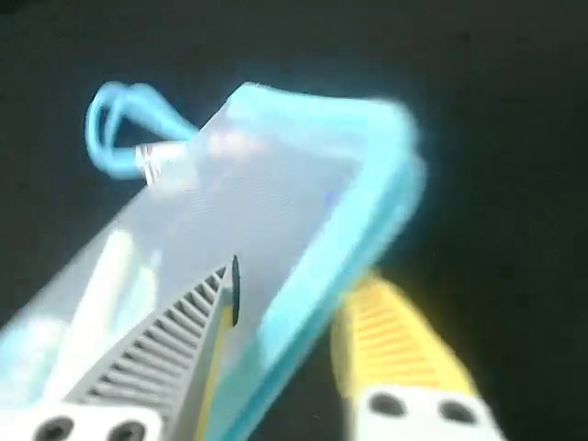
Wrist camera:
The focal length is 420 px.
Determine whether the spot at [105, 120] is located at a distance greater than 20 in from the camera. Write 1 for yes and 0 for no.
0
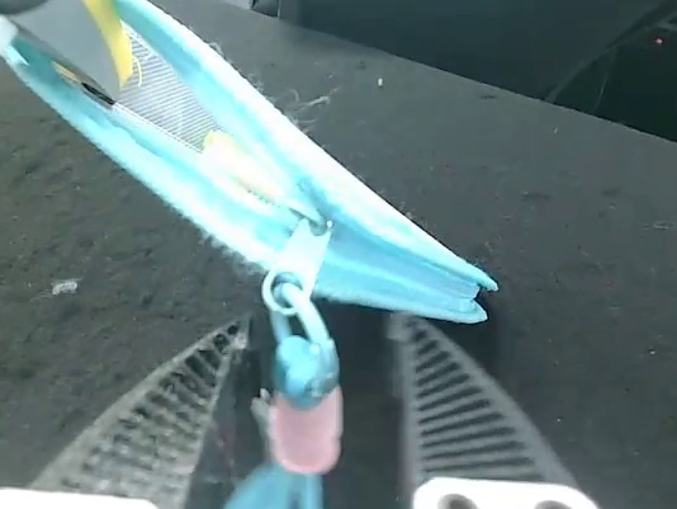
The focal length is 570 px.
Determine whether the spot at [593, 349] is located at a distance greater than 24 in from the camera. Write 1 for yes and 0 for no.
0
